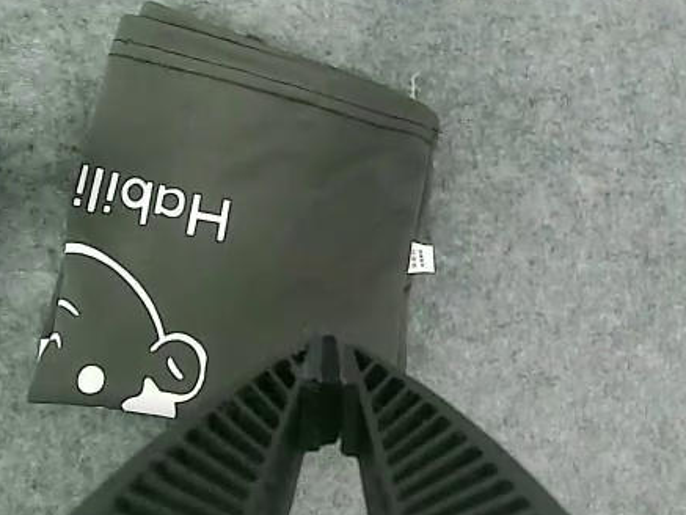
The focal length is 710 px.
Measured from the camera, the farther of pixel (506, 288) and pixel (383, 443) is pixel (506, 288).
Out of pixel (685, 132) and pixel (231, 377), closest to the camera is pixel (231, 377).
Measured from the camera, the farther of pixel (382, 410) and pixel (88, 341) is pixel (88, 341).
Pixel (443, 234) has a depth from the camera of 0.369 m.
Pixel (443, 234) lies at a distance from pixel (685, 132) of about 0.179 m.
